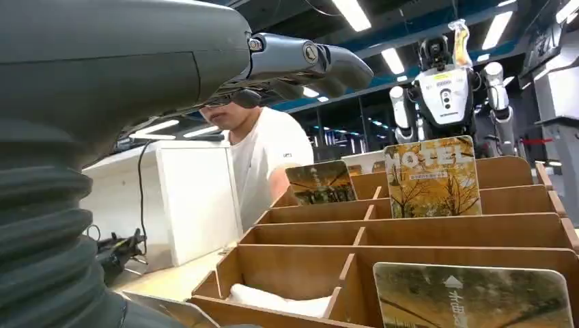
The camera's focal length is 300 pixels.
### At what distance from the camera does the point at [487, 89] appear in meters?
1.83

